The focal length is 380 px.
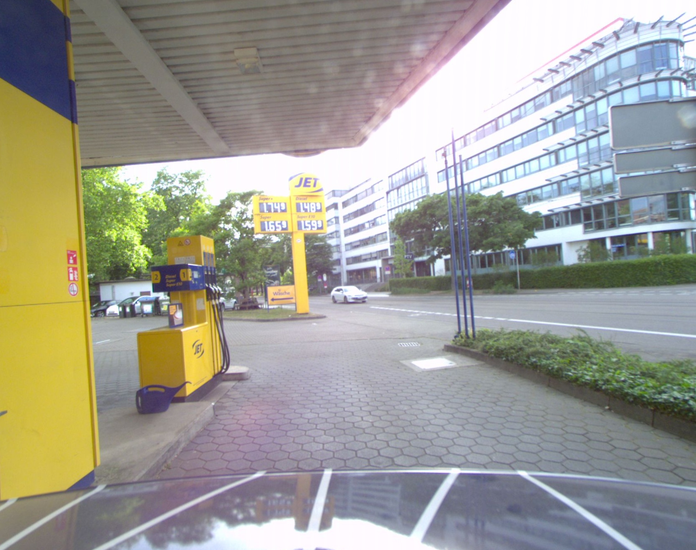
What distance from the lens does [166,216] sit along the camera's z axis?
183 feet

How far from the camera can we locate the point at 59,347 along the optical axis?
2.42m

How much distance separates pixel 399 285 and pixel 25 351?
4932 centimetres

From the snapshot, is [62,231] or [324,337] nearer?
[62,231]

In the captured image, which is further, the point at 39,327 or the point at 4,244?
the point at 39,327

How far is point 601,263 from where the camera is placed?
27384 mm

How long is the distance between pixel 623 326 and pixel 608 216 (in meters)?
28.2

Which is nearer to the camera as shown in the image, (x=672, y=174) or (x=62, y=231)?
(x=62, y=231)

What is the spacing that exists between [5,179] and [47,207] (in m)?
0.33

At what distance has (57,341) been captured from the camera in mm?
2401

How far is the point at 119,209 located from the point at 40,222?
38998 millimetres

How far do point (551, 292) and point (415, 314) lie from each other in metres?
13.7

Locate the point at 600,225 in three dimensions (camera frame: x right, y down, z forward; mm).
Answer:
(25485, -5020, 39782)

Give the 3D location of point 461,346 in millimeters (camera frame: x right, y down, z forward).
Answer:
(2378, 1525, 8101)

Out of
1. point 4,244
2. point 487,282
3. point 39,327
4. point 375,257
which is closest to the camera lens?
point 4,244

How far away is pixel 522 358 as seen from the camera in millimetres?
6018

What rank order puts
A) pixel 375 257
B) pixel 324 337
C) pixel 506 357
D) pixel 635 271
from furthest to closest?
1. pixel 375 257
2. pixel 635 271
3. pixel 324 337
4. pixel 506 357

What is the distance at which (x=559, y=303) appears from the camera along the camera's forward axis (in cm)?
2011

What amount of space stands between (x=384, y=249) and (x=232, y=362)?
2405 inches

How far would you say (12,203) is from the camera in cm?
215

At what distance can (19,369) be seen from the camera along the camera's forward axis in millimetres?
2092

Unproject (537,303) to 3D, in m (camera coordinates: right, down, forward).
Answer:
(10.17, 1.55, 20.97)

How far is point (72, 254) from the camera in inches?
104
